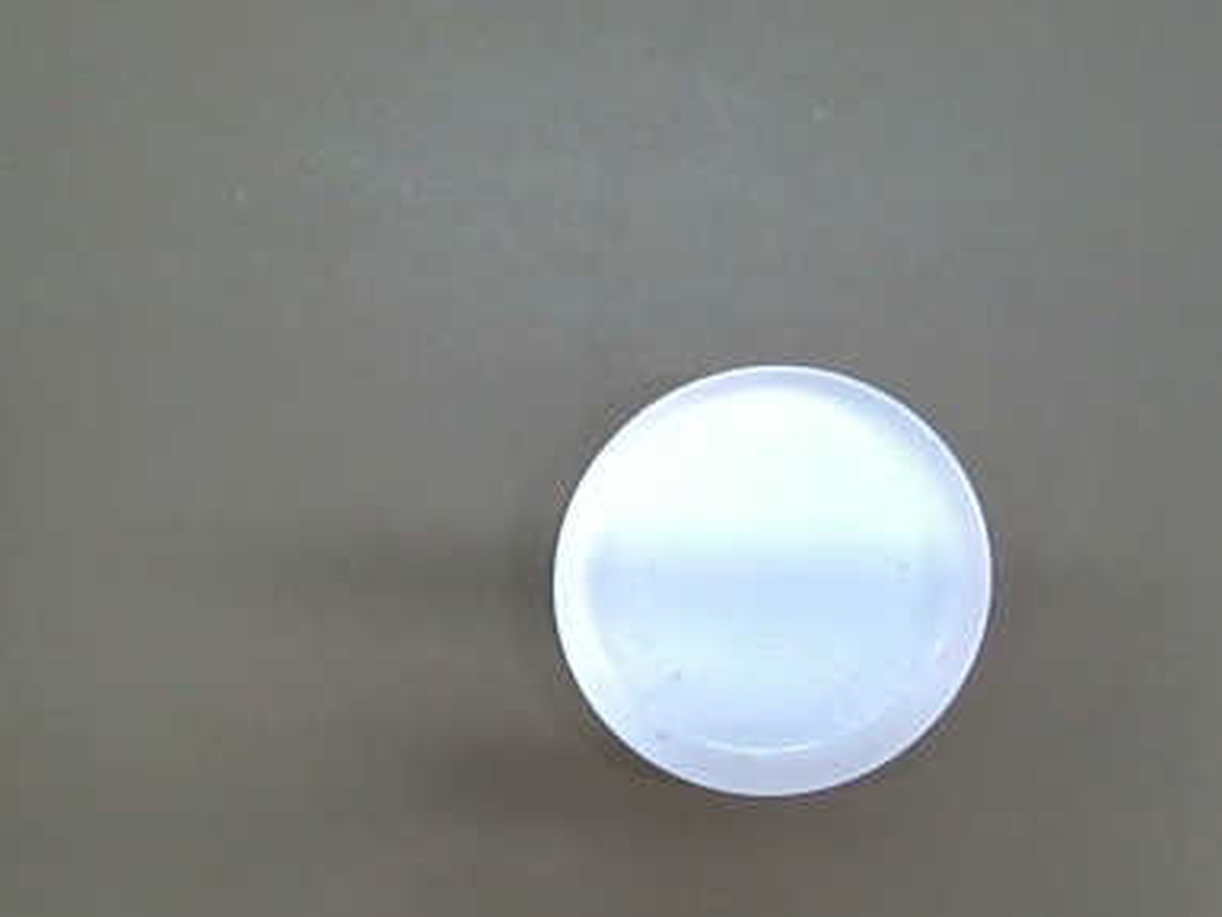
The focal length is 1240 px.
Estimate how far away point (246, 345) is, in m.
0.518
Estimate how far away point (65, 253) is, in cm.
51.2
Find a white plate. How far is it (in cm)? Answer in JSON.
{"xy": [771, 552], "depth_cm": 52.9}
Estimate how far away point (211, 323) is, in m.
0.516
